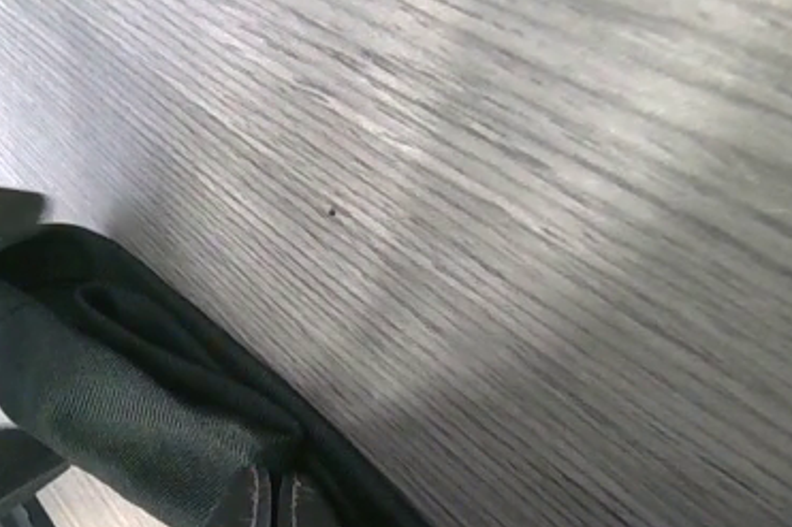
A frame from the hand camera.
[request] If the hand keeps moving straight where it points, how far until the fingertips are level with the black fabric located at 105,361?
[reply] approximately 2.6cm
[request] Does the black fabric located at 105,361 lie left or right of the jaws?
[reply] left
